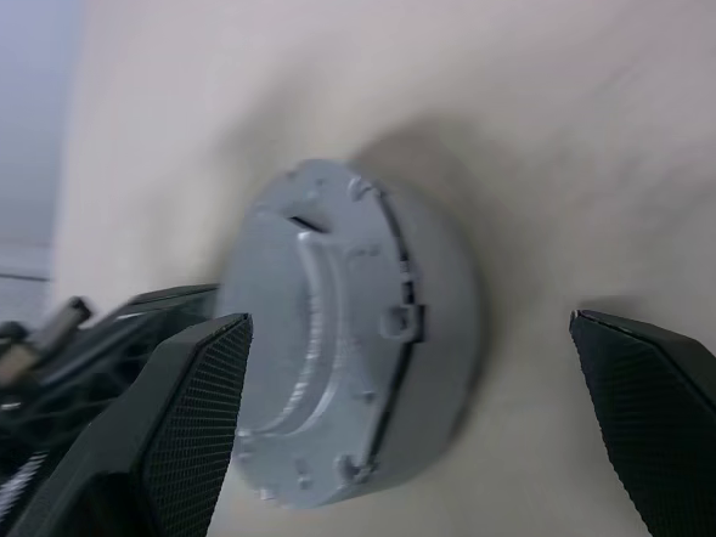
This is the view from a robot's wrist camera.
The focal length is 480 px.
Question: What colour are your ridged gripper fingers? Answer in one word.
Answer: Black

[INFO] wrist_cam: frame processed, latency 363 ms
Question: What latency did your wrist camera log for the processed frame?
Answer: 363 ms

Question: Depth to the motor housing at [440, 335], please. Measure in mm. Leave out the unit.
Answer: 105

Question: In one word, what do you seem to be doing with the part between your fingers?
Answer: Grasping

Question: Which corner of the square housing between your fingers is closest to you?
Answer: None; the housing is round.

